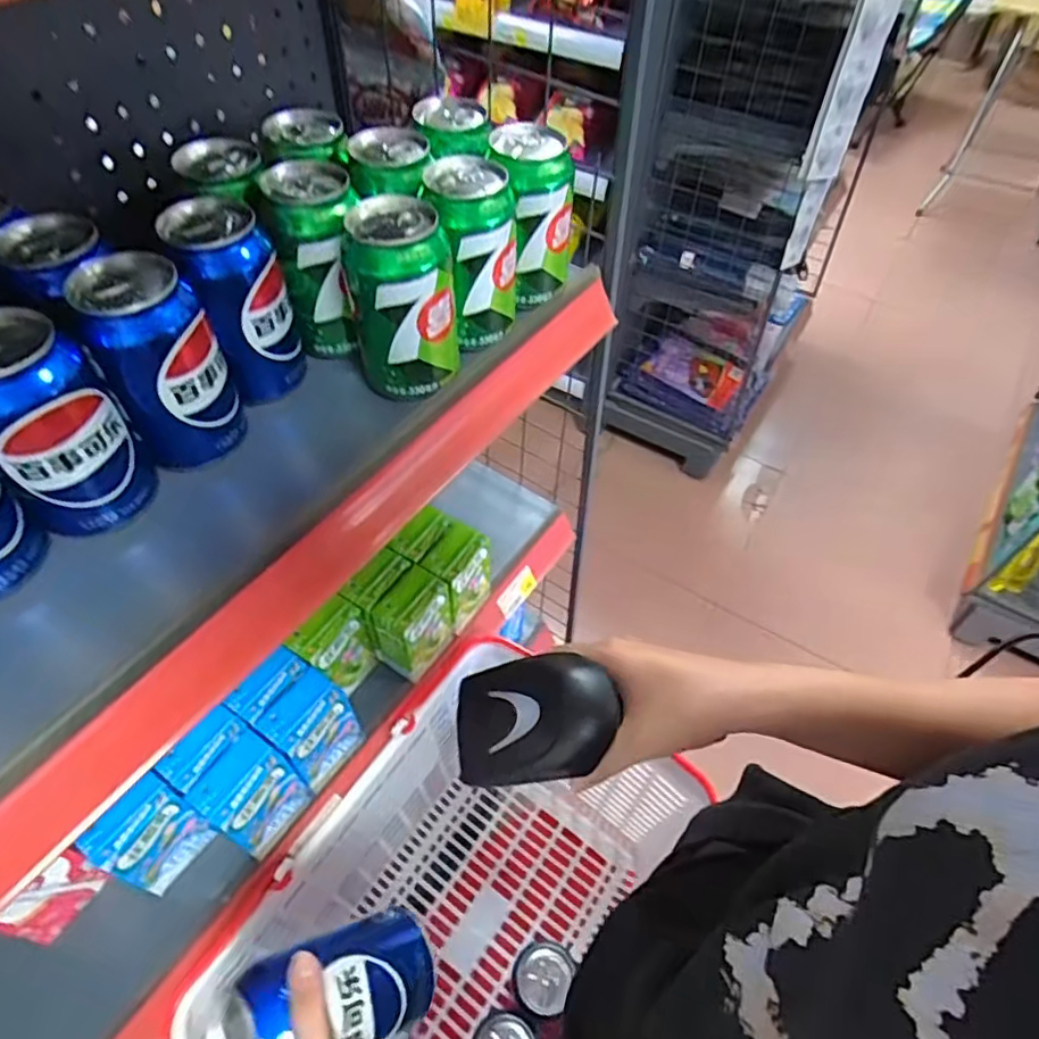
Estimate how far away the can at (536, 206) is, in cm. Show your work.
Opposite edges: (513, 122), (546, 301)
True size ≈ 13.2 cm
Apparent size = √((546 − 513)² + (301 − 122)²) = 182 px
Focal length ≈ 670 px
Depth = focal length × true size / apparent size = 670 × 13.2 / 182 = 48.6 cm
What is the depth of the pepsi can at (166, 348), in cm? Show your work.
Opposite edges: (99, 255), (223, 456)
True size ≈ 13.3 cm
Apparent size = √((223 − 99)² + (456 − 255)²) = 236 px
Depth = focal length × true size / apparent size = 670 × 13.3 / 236 = 37.8 cm
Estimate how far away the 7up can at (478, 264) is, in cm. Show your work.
Opposite edges: (450, 155), (496, 342)
True size ≈ 12.9 cm
Apparent size = √((496 − 450)² + (342 − 155)²) = 193 px
Depth = focal length × true size / apparent size = 670 × 12.9 / 193 = 44.8 cm
